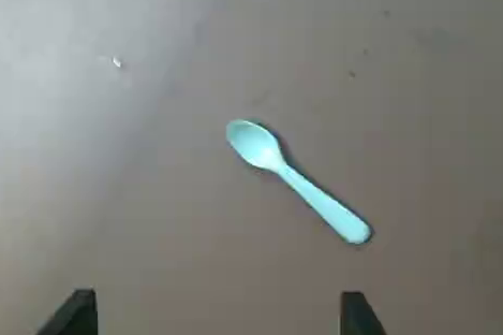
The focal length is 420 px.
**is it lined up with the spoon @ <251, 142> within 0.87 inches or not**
No

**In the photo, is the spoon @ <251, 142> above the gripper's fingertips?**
Yes

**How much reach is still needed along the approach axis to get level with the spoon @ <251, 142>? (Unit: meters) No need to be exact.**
0.24

